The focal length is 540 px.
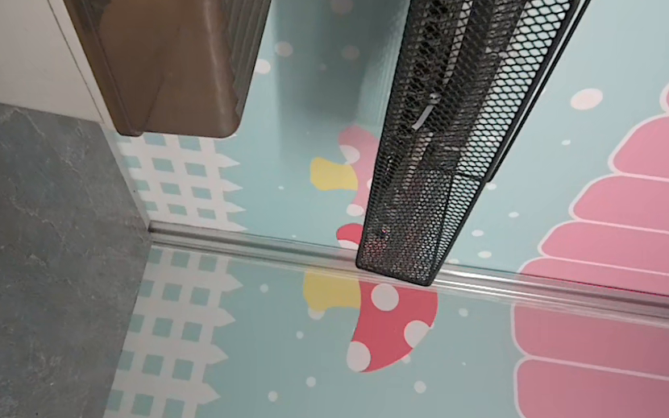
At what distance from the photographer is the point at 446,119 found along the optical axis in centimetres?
37.9

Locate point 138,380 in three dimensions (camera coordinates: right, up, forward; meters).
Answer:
(-0.315, -0.257, 0.821)

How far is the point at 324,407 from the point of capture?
0.831 meters

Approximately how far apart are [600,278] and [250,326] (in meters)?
0.582

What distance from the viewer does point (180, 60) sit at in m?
0.322

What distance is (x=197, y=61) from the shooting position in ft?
1.062

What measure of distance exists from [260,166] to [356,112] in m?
0.176

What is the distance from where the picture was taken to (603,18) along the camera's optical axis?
0.535 metres

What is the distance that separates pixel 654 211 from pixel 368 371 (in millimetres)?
455

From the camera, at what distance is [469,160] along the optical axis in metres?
0.404

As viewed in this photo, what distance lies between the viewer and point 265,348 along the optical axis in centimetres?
86.7

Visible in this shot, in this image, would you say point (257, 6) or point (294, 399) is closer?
point (257, 6)

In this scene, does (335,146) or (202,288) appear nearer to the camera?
(335,146)

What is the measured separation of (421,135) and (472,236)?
1.620 ft

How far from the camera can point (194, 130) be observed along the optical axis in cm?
37.3

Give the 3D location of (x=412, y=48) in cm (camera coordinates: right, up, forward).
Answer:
(4.5, 8.9, 33.8)

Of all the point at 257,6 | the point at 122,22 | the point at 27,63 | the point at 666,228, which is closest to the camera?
the point at 122,22

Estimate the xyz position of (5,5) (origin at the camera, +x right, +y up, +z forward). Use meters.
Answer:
(-0.185, 0.106, 0.294)

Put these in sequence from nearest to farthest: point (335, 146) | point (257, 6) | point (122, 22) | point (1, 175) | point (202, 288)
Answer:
point (122, 22)
point (257, 6)
point (1, 175)
point (335, 146)
point (202, 288)

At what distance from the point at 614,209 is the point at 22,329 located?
744mm

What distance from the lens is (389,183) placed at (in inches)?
18.04

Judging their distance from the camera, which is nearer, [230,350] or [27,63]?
[27,63]

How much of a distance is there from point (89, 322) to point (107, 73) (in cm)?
43.7
